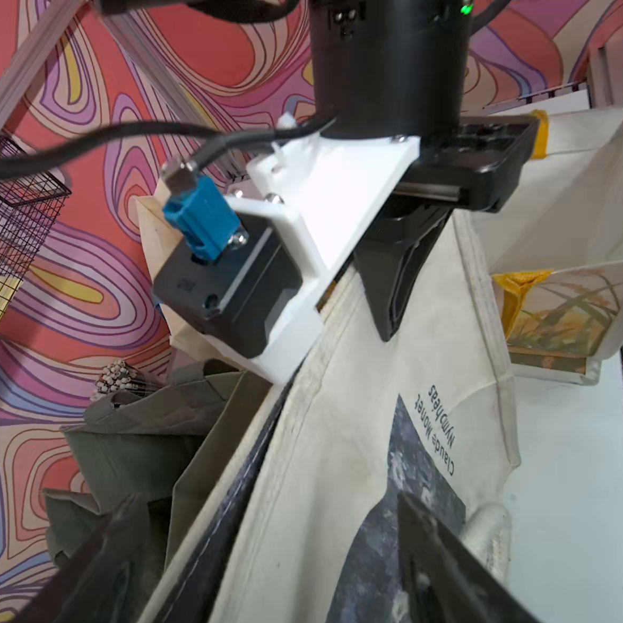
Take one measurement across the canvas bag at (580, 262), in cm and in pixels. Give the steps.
True span ≈ 22.8 cm
Endpoints: (550, 114), (600, 360)
Span in pixels = √((600 − 550)² + (360 − 114)²) = 251 px
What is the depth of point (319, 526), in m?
0.133
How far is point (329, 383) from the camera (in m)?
0.141
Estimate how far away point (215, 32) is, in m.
0.668
